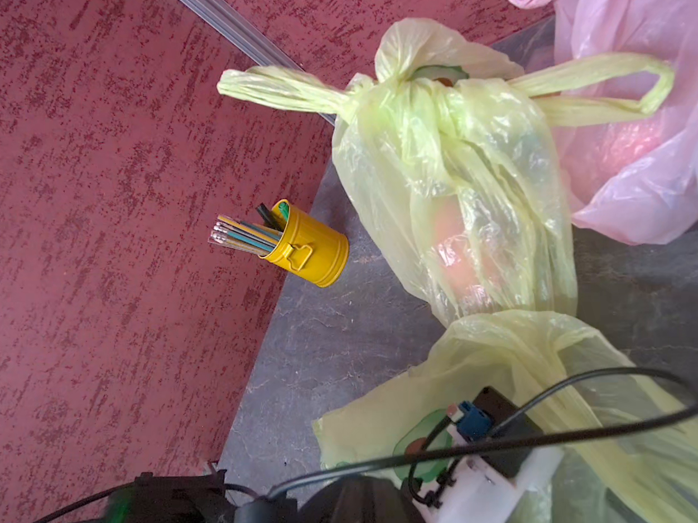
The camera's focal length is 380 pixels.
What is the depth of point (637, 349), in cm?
27.3
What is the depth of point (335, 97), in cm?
25.3
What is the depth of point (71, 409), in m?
0.598
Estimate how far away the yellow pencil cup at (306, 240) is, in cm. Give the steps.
Physical size: about 8.3 cm
Edges: (291, 272), (317, 220)
Size in pixels = sqrt((317 - 291)^2 + (272 - 220)^2) = 58 px
Distance from the camera = focal length * physical size / size in pixels = 380 * 8.3 / 58 = 54.4 cm
